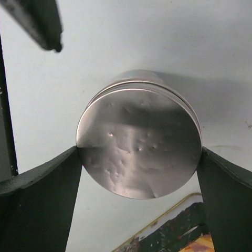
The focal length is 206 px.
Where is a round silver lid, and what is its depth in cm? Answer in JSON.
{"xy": [138, 144], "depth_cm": 13.1}
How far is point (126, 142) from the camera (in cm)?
13.2
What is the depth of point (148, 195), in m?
0.14
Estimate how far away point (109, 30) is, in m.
0.18
